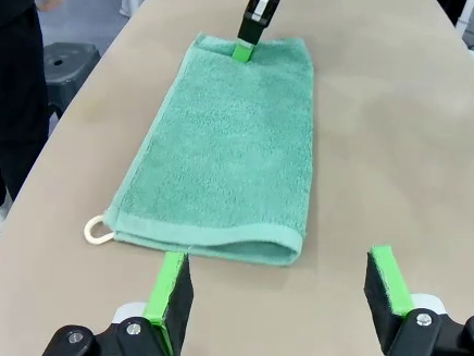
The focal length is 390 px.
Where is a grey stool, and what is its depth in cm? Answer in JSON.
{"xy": [70, 61], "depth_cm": 126.4}
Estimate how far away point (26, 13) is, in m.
0.597
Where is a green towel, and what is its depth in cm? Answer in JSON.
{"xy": [217, 181], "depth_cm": 37.9}
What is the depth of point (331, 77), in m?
0.528
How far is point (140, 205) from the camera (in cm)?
34.9
